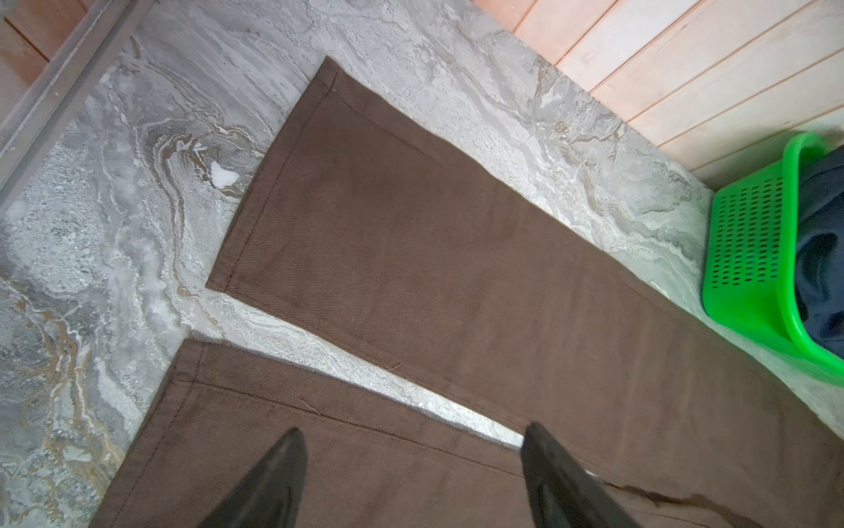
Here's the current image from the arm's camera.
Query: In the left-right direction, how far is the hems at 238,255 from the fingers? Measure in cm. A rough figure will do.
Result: Estimate: 14 cm left.
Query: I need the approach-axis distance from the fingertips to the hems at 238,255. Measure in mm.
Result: 157 mm in the pointing direction.
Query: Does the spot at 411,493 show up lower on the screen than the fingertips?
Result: Yes.
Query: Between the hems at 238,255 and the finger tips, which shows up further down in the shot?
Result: The finger tips are further down in the shot.
